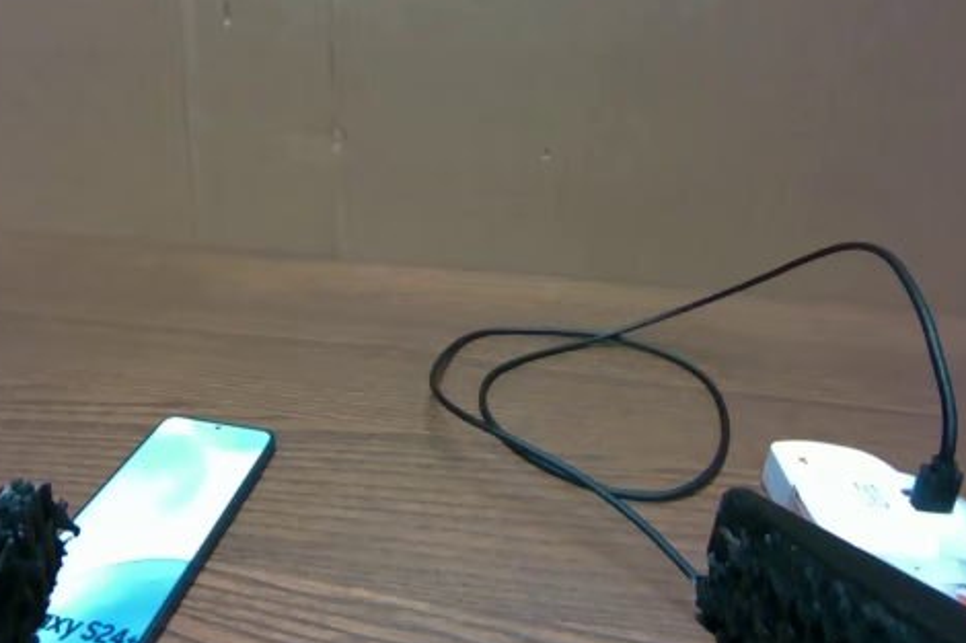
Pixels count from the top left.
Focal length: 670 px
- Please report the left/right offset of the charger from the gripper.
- 20.8 cm right
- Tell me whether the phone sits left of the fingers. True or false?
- True
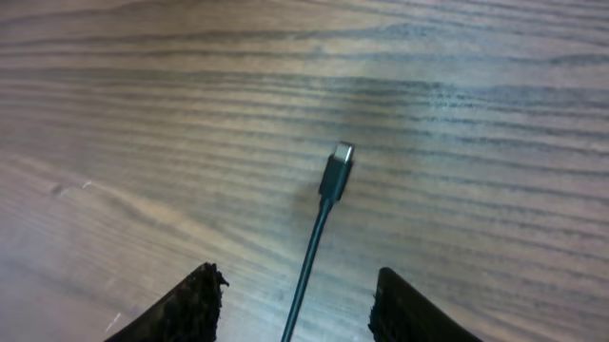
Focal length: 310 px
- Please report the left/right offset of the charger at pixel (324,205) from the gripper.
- 1.1 cm right
